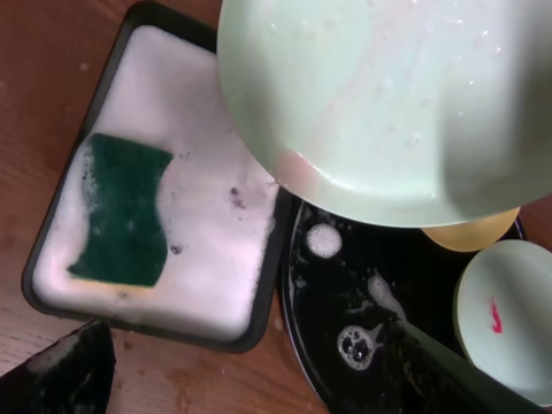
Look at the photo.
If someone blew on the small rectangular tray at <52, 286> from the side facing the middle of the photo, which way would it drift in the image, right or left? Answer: left
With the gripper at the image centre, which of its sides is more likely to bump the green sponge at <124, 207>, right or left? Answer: left
